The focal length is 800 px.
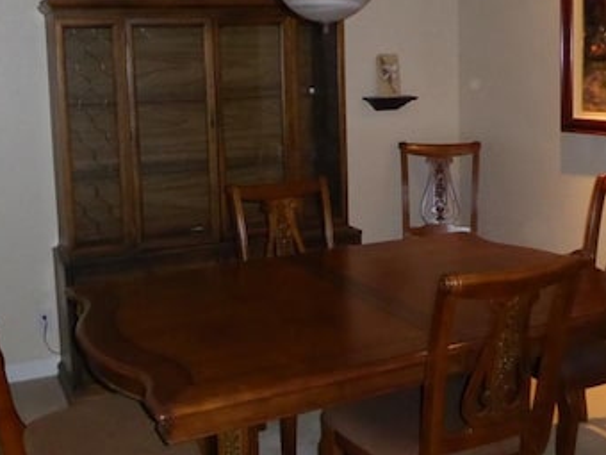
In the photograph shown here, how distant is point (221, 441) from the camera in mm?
2204

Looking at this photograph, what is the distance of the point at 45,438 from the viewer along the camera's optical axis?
2225 millimetres

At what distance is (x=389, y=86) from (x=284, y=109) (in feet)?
2.63

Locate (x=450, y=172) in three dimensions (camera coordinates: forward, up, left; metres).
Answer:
(4.45, 0.31, -0.81)

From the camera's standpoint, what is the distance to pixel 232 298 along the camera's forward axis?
2496 mm

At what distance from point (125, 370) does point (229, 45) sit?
215 cm

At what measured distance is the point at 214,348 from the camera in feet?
6.85

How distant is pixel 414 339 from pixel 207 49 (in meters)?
1.97

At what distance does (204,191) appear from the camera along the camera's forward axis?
3.73 meters

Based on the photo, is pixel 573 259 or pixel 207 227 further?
pixel 207 227

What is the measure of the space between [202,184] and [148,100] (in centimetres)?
46

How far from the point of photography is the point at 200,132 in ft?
12.1

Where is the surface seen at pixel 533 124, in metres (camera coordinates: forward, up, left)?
(4.06, 0.53, -1.17)

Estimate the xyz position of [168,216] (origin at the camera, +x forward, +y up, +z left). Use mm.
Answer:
(3707, 52, 627)

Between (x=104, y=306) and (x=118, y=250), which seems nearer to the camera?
(x=104, y=306)

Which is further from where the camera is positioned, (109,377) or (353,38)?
(353,38)

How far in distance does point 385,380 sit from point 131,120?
6.51ft

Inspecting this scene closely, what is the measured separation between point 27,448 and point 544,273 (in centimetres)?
143

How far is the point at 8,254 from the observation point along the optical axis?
3718mm

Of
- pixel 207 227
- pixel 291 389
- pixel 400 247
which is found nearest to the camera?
pixel 291 389

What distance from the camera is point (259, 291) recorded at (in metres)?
2.57

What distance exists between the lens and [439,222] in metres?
4.41

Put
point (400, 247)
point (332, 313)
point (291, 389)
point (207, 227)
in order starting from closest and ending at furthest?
1. point (291, 389)
2. point (332, 313)
3. point (400, 247)
4. point (207, 227)
